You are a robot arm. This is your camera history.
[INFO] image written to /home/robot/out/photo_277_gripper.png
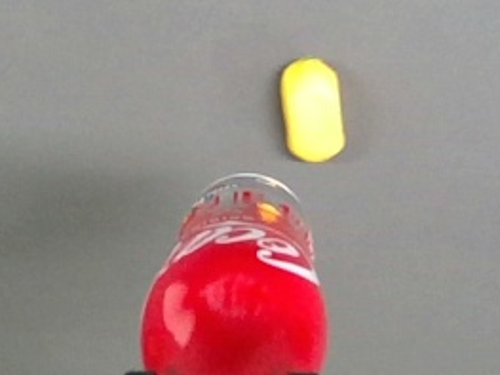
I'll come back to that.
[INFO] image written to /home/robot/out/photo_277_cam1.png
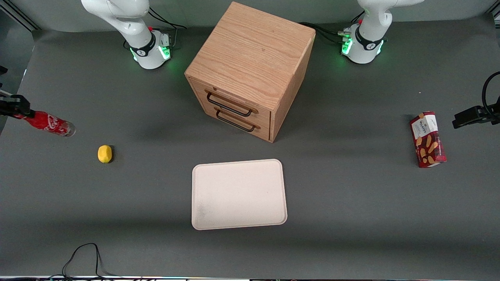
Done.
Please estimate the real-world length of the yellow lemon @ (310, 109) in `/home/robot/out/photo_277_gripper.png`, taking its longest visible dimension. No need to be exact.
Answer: ~8 cm
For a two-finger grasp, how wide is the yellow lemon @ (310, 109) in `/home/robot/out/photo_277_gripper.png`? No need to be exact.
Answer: ~5 cm
